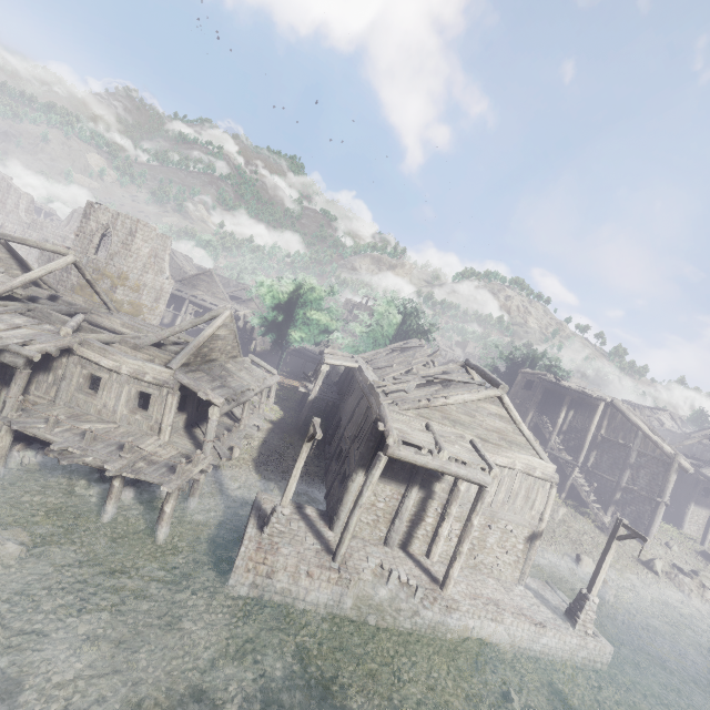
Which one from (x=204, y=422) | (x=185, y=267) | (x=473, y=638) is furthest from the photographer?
(x=185, y=267)

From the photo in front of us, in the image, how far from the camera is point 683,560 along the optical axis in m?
25.3

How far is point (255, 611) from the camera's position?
38.5 ft

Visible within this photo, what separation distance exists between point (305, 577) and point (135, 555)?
19.6ft

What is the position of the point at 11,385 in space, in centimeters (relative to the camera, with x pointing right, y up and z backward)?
(-1306, -116, -1351)

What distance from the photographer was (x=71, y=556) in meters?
11.6

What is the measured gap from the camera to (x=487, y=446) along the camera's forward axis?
1641cm

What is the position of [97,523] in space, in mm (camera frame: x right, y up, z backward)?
(-9616, -6266, -13234)

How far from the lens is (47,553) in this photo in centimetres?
1138

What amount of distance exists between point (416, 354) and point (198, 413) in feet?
47.2

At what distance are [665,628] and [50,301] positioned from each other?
39.6m

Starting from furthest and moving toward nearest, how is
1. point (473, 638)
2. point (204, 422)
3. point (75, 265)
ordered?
point (75, 265)
point (204, 422)
point (473, 638)

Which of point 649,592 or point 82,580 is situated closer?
point 82,580

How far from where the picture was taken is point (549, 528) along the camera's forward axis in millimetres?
24406

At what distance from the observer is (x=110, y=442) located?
46.9 ft

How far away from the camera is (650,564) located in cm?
2323

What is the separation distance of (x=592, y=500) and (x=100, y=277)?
44.3 m

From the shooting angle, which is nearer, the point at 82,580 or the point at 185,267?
the point at 82,580

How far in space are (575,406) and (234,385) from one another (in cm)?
2807

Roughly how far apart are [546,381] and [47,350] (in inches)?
1305

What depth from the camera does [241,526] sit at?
51.2ft

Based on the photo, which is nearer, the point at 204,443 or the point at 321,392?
the point at 204,443

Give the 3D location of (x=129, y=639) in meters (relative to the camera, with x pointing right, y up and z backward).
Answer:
(-6.19, -7.80, -9.73)
